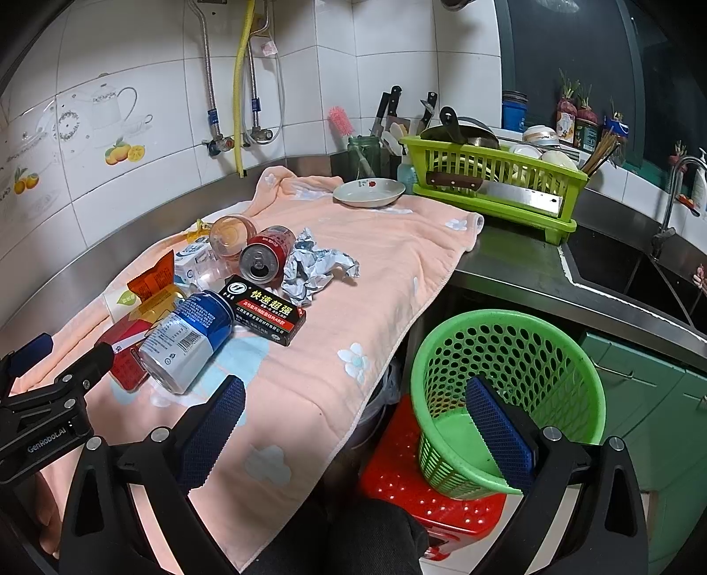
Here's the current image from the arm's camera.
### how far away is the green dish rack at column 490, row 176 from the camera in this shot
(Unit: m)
0.471 m

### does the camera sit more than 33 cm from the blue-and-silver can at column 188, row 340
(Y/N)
N

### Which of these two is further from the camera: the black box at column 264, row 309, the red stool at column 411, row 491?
the red stool

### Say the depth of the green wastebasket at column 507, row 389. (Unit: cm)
41.4 cm

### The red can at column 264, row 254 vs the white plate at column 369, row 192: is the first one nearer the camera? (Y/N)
Y

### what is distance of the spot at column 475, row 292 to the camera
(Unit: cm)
41.9 cm

